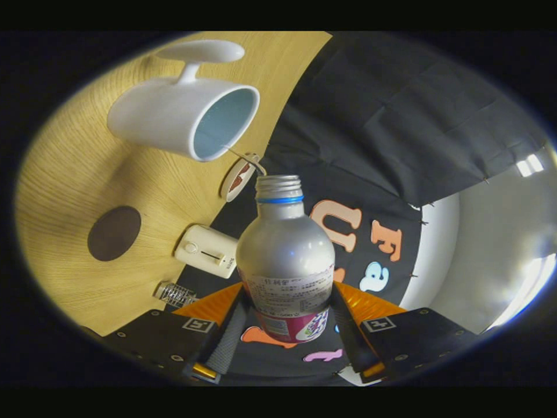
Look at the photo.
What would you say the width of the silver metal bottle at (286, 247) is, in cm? I'd say 6.0 cm.
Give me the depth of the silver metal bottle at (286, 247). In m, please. 0.100 m or so.
